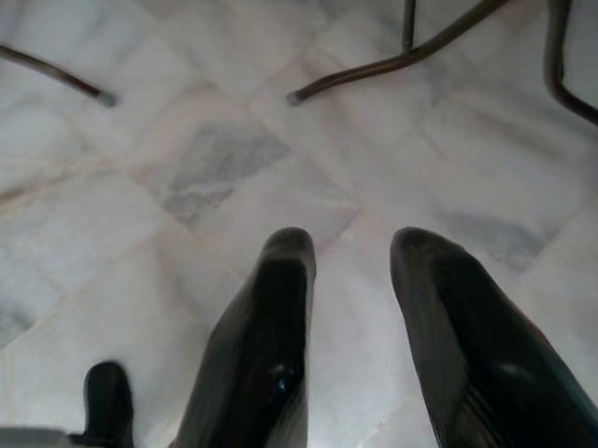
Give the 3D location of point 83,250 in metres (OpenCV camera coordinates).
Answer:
(-0.405, 0.057, 0.691)

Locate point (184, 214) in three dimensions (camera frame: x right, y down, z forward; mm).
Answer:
(-223, -11, 710)

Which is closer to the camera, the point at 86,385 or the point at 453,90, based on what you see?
the point at 86,385

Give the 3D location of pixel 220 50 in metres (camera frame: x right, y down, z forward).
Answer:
(-0.183, -0.382, 0.843)

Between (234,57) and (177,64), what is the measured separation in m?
0.129

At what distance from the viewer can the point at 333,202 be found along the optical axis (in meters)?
0.716

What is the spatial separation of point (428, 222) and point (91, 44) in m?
0.843

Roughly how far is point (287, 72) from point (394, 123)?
26.0 centimetres

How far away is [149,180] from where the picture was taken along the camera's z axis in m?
0.737

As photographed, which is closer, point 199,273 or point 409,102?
point 199,273

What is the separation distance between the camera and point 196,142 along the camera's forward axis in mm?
767

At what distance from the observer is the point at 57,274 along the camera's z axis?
0.678 metres

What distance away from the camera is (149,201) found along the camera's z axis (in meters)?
0.721

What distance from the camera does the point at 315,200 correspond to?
2.352ft

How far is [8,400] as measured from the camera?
2.027 feet

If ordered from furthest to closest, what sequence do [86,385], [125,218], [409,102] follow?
[409,102], [125,218], [86,385]

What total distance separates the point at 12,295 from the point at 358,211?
2.121ft

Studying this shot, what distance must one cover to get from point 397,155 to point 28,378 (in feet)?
2.553

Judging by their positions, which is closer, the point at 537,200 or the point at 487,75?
the point at 537,200

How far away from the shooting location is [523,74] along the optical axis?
0.846 m

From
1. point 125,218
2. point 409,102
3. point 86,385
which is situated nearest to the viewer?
point 86,385

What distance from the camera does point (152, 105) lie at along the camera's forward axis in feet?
2.653

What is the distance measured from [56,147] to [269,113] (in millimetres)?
452
